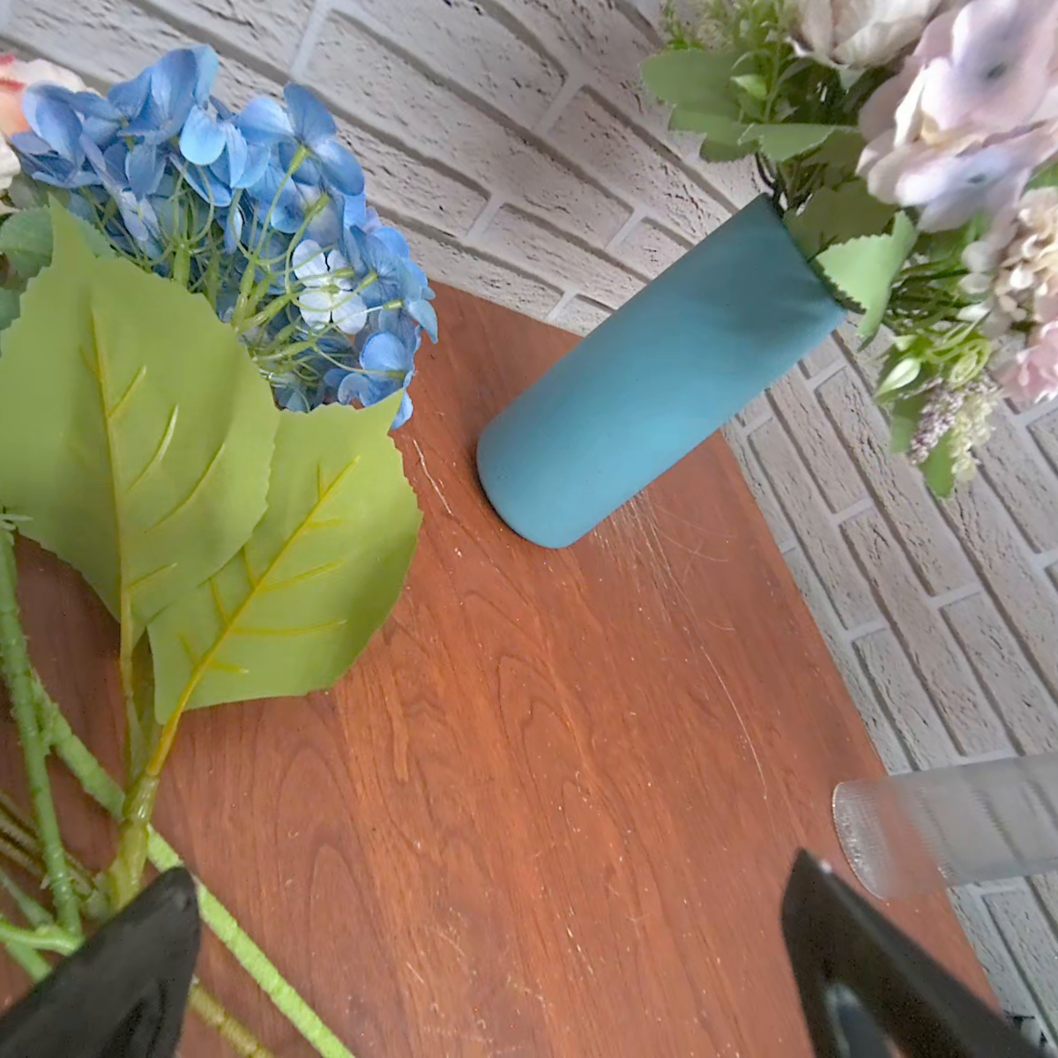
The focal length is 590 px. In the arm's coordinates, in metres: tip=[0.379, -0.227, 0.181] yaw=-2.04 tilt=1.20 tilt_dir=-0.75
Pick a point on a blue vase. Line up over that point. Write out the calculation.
Blue vase: at (735, 314)
Going straight down, the gripper lands at: (201, 970)
Gap right in the image ≈ 0.132 m
Gap up in the image ≈ 0.242 m
Image right, in the arm's axes = (cos(yaw), sin(yaw)) = (cos(-2.04), sin(-2.04)) = (-0.452, -0.892)
Image up, in the arm's axes = (-sin(yaw), cos(yaw)) = (0.892, -0.452)
Move = gap right × image right + gap up × image up = 0.132 × (-0.452, -0.892) + 0.242 × (0.892, -0.452) = (0.156, -0.227) m
Target = tip + move = (0.379, -0.227) + (0.156, -0.227) = (0.535, -0.454) m
Length of the move = √(0.156² + (-0.227)²) = 0.275 m
Lined up before moving (within 0.02 m)? 0.275 ≥ 0.02, so no
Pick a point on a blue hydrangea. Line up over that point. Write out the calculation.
Blue hydrangea: at (224, 196)
Going straight down, the gripper lands at: (201, 970)
Gap right in the image ≈ -0.084 m (measured parallel to the ground, though from here the point appears right of the landing spot)
Gap up in the image ≈ 0.243 m
Image right, in the arm's axes = (cos(yaw), sin(yaw)) = (cos(-2.04), sin(-2.04)) = (-0.452, -0.892)
Image up, in the arm's axes = (-sin(yaw), cos(yaw)) = (0.892, -0.452)
Move = gap right × image right + gap up × image up = -0.084 × (-0.452, -0.892) + 0.243 × (0.892, -0.452) = (0.255, -0.035) m
Target = tip + move = (0.379, -0.227) + (0.255, -0.035) = (0.634, -0.262) m
Length of the move = √(0.255² + (-0.035)²) = 0.257 m
Lined up before moving (within 0.02 m)? 0.257 ≥ 0.02, so no
